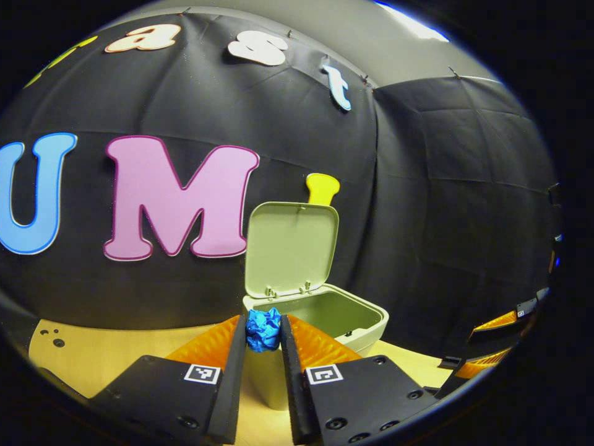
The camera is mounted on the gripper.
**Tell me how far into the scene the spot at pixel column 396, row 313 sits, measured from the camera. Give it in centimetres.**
About 78.7 cm.

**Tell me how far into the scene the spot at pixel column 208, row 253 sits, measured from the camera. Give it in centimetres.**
About 42.1 cm.

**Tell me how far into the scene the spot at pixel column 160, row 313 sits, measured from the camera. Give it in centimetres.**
About 37.4 cm.

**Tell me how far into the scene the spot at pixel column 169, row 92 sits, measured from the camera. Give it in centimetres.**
About 26.9 cm.

